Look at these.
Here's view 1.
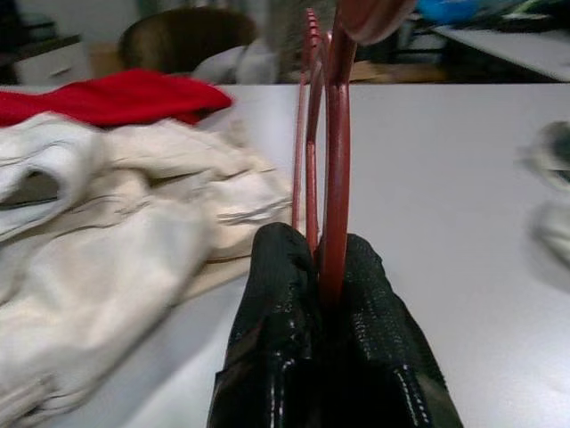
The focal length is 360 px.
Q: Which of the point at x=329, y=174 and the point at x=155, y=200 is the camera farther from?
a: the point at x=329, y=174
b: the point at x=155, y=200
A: b
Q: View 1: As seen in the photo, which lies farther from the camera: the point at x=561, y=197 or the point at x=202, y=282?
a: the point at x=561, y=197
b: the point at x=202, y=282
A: a
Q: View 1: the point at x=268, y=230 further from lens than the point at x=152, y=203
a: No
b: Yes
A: a
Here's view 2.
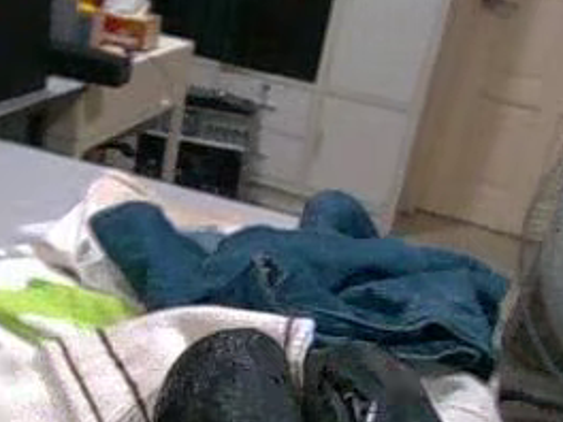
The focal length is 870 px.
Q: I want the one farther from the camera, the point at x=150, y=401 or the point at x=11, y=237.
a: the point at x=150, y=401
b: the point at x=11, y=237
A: b
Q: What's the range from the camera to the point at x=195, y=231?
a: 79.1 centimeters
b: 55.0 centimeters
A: a
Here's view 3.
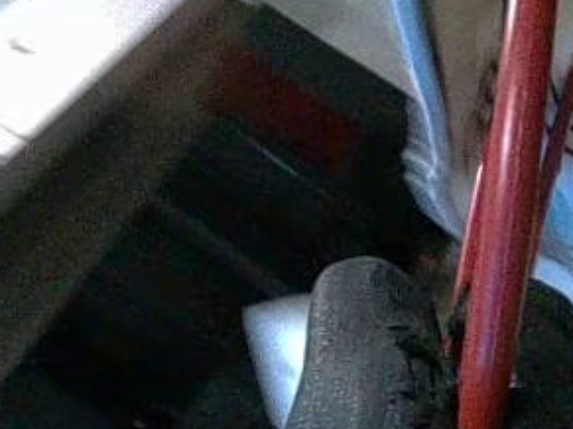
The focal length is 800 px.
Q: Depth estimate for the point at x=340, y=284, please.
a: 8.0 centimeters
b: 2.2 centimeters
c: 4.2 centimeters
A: a
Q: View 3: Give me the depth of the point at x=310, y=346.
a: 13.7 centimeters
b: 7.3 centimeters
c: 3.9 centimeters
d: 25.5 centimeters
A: b
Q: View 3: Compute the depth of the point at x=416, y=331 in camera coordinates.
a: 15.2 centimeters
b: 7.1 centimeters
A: b
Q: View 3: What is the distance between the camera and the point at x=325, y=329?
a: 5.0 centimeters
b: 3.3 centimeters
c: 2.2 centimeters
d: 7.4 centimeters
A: d
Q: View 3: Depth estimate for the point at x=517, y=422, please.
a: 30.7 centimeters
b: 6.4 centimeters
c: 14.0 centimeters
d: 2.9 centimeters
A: b
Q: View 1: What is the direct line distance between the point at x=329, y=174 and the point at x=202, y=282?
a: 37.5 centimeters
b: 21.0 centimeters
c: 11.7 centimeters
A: b
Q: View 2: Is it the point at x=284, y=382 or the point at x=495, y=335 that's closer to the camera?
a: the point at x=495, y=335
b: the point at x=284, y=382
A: b
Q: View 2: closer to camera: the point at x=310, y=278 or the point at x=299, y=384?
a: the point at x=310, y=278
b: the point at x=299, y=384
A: b
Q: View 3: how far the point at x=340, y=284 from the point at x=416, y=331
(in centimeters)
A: 1.2 centimeters.
